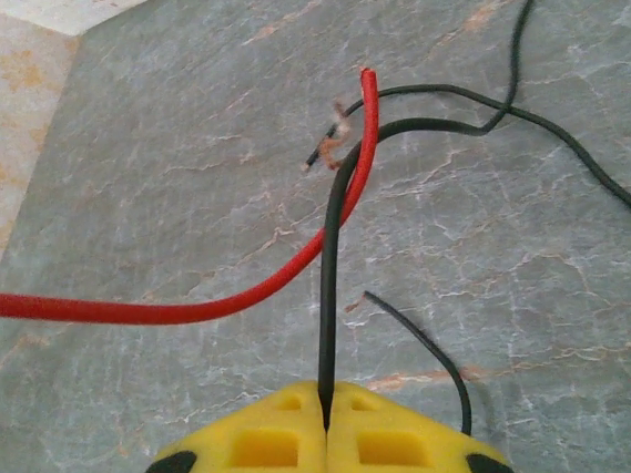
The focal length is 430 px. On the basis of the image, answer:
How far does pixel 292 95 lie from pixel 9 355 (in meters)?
0.384

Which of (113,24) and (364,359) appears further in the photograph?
(113,24)

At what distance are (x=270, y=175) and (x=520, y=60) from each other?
0.489 feet

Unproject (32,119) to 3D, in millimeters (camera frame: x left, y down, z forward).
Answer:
(388, -161, 606)

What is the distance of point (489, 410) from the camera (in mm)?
157

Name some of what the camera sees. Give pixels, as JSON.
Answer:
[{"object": "black wire", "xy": [328, 289]}]

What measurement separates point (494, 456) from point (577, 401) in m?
0.103

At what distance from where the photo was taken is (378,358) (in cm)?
19.0

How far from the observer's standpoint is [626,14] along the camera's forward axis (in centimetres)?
16.7

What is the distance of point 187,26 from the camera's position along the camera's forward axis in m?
0.396

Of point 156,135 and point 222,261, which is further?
point 156,135

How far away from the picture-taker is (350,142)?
236mm

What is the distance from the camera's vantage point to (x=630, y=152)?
152 mm

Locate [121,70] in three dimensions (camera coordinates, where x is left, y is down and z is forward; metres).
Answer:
(0.203, -0.174, 0.461)

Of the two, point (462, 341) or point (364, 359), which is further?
point (364, 359)

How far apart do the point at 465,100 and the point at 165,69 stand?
0.300 metres

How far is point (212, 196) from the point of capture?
30.0cm

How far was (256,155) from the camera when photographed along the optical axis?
11.15 inches
